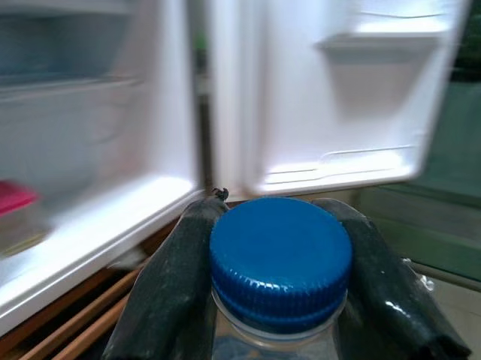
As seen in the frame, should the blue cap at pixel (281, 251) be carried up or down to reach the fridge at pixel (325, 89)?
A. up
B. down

A

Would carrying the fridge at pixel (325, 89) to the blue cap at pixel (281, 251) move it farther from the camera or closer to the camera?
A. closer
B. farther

A

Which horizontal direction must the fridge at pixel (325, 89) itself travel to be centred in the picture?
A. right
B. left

B

